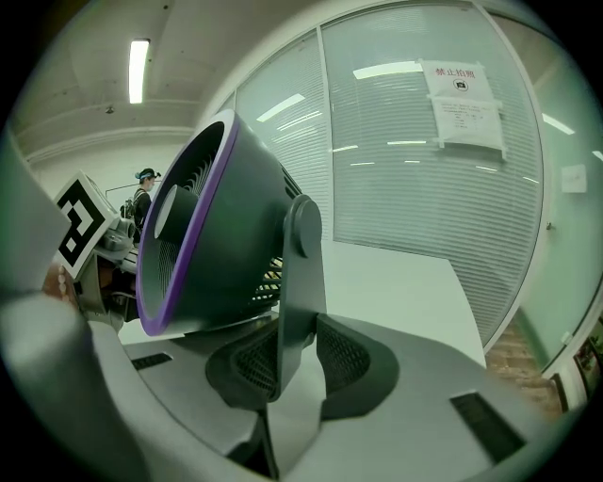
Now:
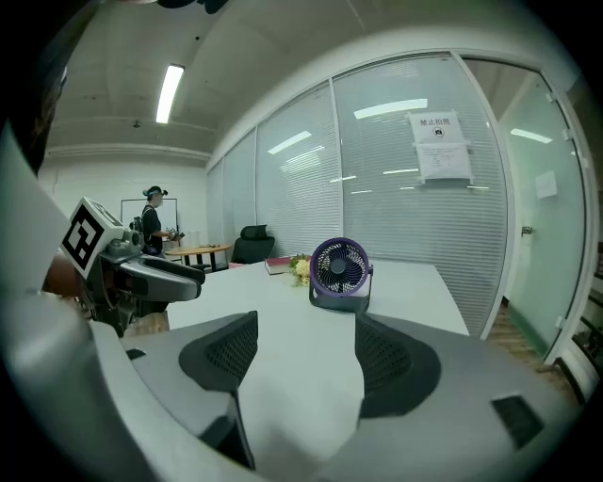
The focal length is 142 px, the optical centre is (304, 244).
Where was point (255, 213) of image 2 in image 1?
hidden
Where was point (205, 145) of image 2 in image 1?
[188, 119]
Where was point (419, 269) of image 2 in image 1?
[431, 267]
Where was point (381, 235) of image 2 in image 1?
[381, 215]
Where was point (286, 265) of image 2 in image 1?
hidden
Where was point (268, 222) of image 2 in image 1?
hidden
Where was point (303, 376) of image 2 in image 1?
out of view
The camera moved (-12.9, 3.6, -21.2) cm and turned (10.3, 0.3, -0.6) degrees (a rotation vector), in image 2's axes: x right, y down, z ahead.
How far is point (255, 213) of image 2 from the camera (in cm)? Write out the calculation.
In image 1: hidden, so can't triangulate
Depth by eye ≈ 169.4 cm
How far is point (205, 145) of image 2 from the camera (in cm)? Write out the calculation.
In image 1: (188, 119)
Lens distortion: too large to triangulate
Depth by eye ≈ 269.9 cm
